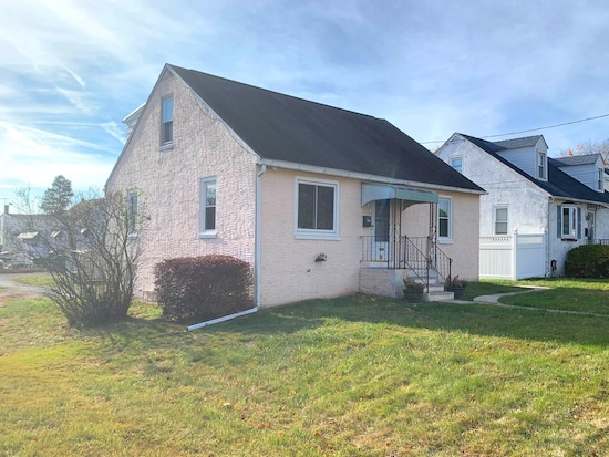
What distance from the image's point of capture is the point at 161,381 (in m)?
6.34

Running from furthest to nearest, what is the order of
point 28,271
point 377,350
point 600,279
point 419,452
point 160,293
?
point 28,271
point 600,279
point 160,293
point 377,350
point 419,452

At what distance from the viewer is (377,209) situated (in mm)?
13601

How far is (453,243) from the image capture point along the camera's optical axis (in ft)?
51.8

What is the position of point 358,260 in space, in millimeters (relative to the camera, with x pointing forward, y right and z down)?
(12884, 1387, 831)

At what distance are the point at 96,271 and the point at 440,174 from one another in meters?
10.7

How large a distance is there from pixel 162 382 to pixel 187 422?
5.11 ft

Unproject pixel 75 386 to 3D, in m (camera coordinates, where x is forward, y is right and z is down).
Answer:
(6.18, -2.88, 1.99)

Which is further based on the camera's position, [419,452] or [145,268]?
[145,268]

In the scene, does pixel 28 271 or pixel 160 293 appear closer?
pixel 160 293

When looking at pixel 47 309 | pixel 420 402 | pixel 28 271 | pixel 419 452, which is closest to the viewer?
pixel 419 452

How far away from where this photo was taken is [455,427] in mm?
4324

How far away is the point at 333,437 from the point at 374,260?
886 cm

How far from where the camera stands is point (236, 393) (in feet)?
18.8

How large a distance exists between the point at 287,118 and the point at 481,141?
14.0 m

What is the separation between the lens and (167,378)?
644 cm

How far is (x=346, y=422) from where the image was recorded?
15.5ft

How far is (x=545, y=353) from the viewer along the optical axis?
6181 mm

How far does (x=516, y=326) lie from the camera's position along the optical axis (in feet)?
26.0

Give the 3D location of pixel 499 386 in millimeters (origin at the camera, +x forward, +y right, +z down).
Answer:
(5104, 1999, 1621)

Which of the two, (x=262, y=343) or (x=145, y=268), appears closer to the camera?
(x=262, y=343)

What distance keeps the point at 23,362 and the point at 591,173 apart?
28.0 metres

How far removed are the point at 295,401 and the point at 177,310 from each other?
5418 mm
